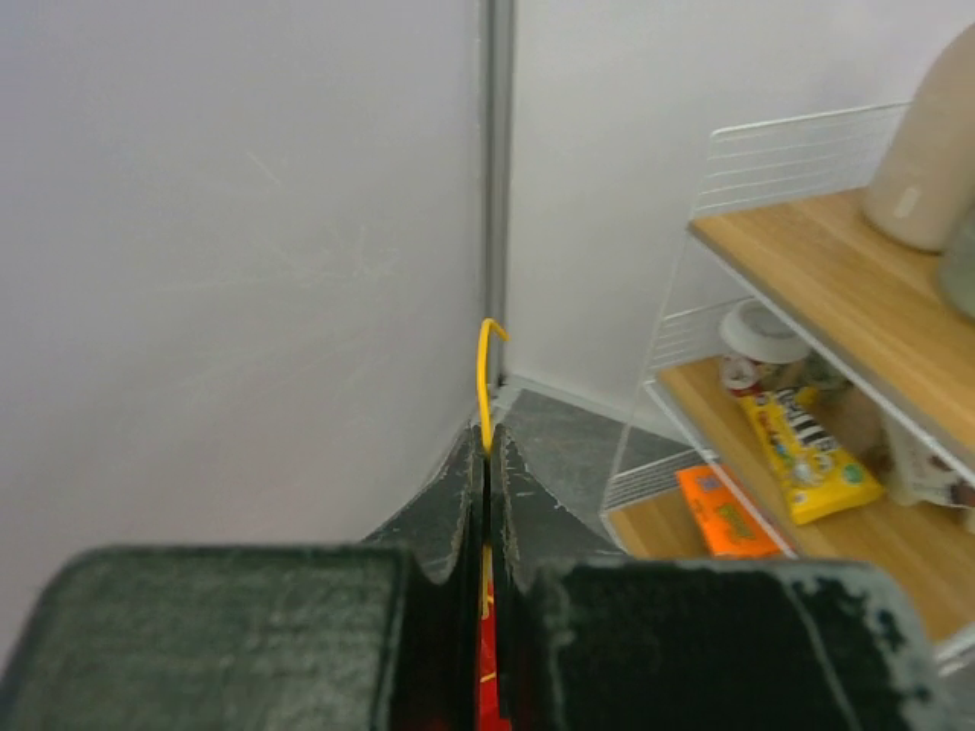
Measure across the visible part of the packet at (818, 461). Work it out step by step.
True size ≈ 10.6 cm
Opposite edges: (785, 389), (840, 510)
Size in pixels = √((840 − 785)² + (510 − 389)²) = 133 px
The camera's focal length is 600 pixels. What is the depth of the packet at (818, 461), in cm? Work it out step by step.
Depth = focal length × true size ÷ size in pixels = 600 × 10.6 ÷ 133 = 47.8 cm
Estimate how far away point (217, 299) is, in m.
0.40
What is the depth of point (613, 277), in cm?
74.8
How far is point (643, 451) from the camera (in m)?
0.81
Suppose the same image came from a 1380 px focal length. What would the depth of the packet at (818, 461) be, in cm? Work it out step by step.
Depth = focal length × true size ÷ size in pixels = 1380 × 10.6 ÷ 133 = 110.0 cm
